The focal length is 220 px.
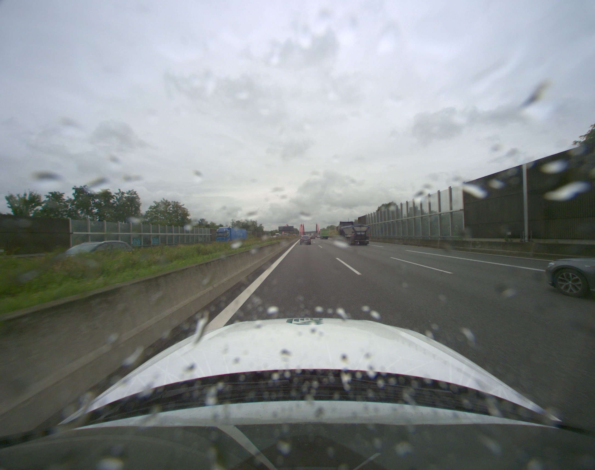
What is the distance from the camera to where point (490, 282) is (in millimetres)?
6751

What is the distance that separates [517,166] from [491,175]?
2.21 meters

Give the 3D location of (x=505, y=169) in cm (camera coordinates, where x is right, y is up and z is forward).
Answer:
(1572, 487, 1717)

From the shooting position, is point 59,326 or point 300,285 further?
point 300,285

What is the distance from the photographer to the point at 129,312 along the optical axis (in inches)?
116

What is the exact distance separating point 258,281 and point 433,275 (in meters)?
6.25

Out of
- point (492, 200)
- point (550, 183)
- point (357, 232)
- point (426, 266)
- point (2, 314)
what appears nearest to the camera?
point (2, 314)

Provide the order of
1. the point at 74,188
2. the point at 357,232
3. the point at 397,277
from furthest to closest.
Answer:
the point at 74,188
the point at 357,232
the point at 397,277

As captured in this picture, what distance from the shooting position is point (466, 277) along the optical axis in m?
7.53

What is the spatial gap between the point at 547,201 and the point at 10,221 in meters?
39.4

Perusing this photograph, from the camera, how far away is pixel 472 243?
18.8 m

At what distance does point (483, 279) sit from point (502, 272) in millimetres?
2393

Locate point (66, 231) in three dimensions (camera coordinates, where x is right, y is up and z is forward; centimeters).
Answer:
(-2335, 17, 2215)

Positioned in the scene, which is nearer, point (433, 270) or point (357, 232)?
point (433, 270)

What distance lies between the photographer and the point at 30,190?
24537mm

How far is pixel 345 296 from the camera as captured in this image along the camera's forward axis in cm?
550

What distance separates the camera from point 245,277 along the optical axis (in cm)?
818

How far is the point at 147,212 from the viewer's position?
52.0 meters

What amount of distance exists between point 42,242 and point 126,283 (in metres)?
27.1

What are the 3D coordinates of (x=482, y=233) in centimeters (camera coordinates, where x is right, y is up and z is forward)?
(1595, -2, 1963)

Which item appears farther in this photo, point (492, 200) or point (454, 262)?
point (492, 200)

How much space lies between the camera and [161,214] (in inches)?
2114

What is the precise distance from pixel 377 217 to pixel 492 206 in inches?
1151
